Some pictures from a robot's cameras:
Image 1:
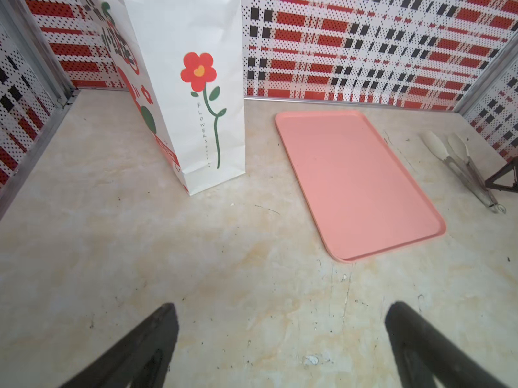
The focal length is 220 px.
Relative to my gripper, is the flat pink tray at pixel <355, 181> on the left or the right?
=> Right
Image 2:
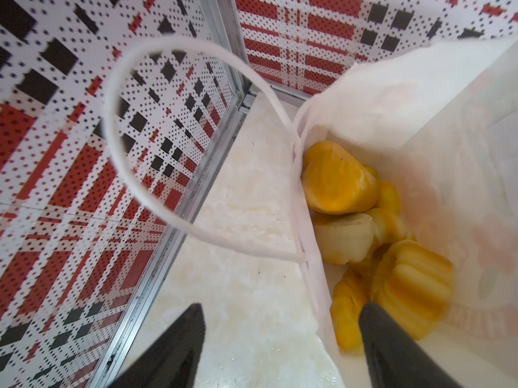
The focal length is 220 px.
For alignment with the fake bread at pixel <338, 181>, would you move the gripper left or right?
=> Right
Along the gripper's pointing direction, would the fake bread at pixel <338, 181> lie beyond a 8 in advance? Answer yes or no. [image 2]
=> No
